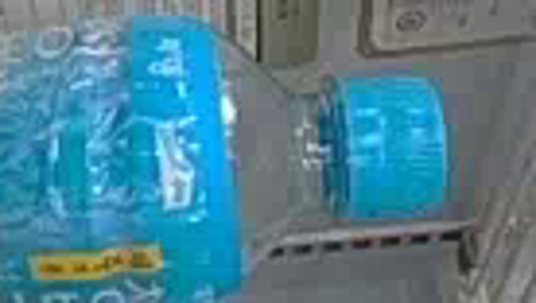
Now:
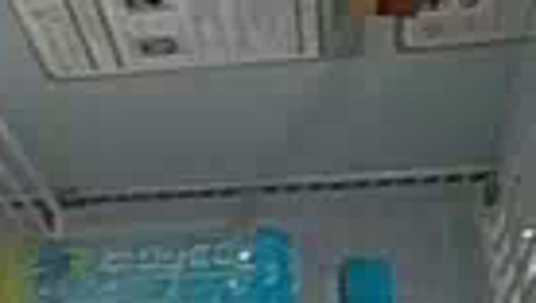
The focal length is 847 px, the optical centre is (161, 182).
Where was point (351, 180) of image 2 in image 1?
[291, 245]
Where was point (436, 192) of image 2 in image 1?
[399, 256]
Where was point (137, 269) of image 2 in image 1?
out of view
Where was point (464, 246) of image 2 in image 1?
out of view
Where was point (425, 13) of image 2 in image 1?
out of view
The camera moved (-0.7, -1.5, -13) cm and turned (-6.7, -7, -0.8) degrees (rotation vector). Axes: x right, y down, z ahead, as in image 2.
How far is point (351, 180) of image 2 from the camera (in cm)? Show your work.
Match in image 1: (291, 245)
Lens distortion: small
Without the rotation = (291, 245) rotated by (6.7, 7, 0.8) degrees = (399, 149)
Disparity in x = 399 - 351 = 48 px
Pixels from centre = 399 - 161 = 238 px
Depth = (focal length * move right - pixels from centre * move ahead) / disparity = (847 * (-0.7) - 238 * (-13)) / 48 = (-592.9 - (-3094)) / 48 = 2501.1 / 48 = 52.1 cm
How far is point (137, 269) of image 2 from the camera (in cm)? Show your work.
Match in image 1: out of view, so can't triangulate
Estimated depth ~ 38.9 cm
